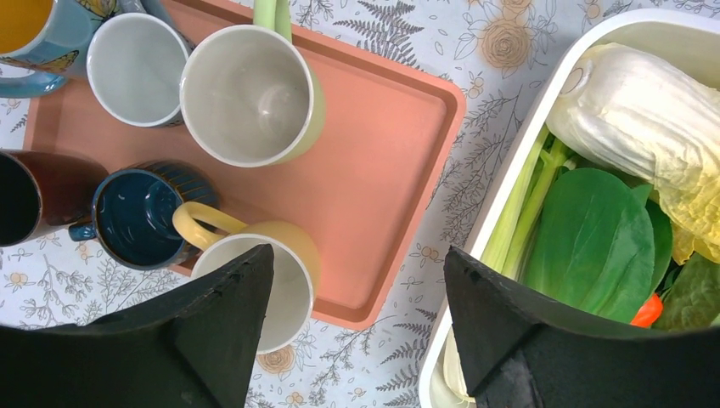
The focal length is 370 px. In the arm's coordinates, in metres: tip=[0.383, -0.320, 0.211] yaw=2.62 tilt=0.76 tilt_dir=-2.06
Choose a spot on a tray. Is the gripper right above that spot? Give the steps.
Tray: pixel (351, 191)
Going straight down, the gripper lands at: (366, 206)
Offset right in the image ≈ -0.013 m
Offset up in the image ≈ 0.013 m
Image right, in the arm's axes = (cos(yaw), sin(yaw)) = (cos(2.62), sin(2.62)) = (-0.867, 0.498)
Image up, in the arm's axes = (-sin(yaw), cos(yaw)) = (-0.498, -0.867)
Move = offset right × image right + offset up × image up = -0.013 × (-0.867, 0.498) + 0.013 × (-0.498, -0.867) = (0.005, -0.018) m
Goal = tip + move = (0.383, -0.320) + (0.005, -0.018) = (0.388, -0.338) m
Length of the move = √(0.005² + (-0.018)²) = 0.019 m
Lined up (within 0.02 m)? 0.019 < 0.02, so yes
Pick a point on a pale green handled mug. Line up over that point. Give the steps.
Pale green handled mug: pixel (250, 93)
Going straight down, the gripper lands at: (366, 206)
Offset right in the image ≈ -0.092 m
Offset up in the image ≈ 0.094 m
Image right, in the arm's axes = (cos(yaw), sin(yaw)) = (cos(2.62), sin(2.62)) = (-0.867, 0.498)
Image up, in the arm's axes = (-sin(yaw), cos(yaw)) = (-0.498, -0.867)
Move = offset right × image right + offset up × image up = -0.092 × (-0.867, 0.498) + 0.094 × (-0.498, -0.867) = (0.033, -0.127) m
Goal = tip + move = (0.383, -0.320) + (0.033, -0.127) = (0.416, -0.447) m
Length of the move = √(0.033² + (-0.127)²) = 0.131 m
Lined up before moving (within 0.02 m)? 0.131 ≥ 0.02, so no
